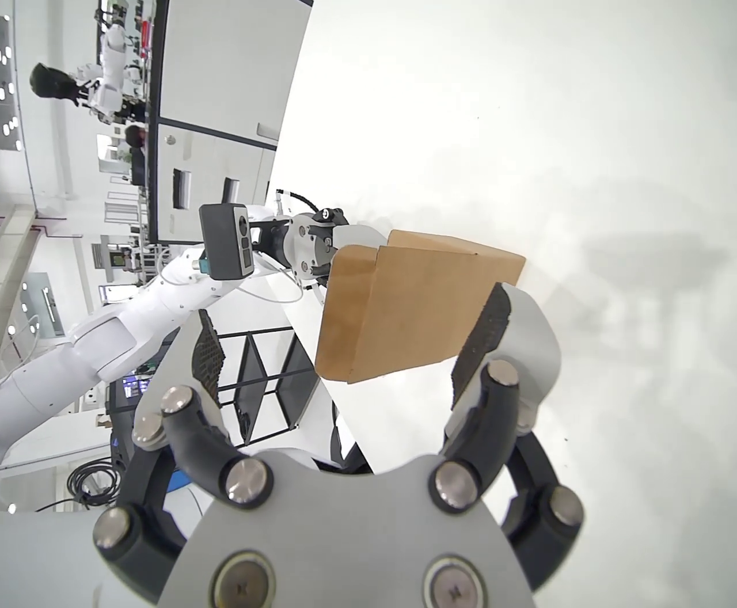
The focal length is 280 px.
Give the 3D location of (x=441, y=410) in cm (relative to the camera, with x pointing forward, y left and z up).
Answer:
(29.1, -9.2, -12.1)

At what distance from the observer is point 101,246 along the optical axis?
4.956 metres

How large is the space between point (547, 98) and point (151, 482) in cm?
31.2

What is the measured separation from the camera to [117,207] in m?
4.904

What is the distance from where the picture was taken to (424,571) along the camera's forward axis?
0.148 feet

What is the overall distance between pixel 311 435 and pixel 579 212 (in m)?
1.779

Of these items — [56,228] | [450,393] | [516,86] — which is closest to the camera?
[516,86]

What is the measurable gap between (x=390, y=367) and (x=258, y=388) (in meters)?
1.452

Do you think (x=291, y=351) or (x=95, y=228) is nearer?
(x=291, y=351)

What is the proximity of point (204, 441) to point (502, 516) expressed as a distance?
11.53 inches

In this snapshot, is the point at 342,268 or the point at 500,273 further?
the point at 500,273

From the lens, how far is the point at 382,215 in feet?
1.154

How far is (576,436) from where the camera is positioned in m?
0.194

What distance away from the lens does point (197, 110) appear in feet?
2.180

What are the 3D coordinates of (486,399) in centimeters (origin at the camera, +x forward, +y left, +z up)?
(7.0, -3.4, -2.7)

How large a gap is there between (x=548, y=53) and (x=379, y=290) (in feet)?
0.771

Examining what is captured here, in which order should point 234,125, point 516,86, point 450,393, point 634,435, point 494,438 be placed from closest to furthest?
point 494,438
point 634,435
point 516,86
point 450,393
point 234,125

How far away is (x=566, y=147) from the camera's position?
190 mm

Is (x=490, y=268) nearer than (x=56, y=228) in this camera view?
Yes

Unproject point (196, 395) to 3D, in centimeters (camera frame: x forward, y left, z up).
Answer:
(8.0, 4.6, -2.9)

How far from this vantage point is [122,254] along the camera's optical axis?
5174 mm

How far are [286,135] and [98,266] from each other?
6348mm

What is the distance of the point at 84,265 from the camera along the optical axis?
189.29 inches
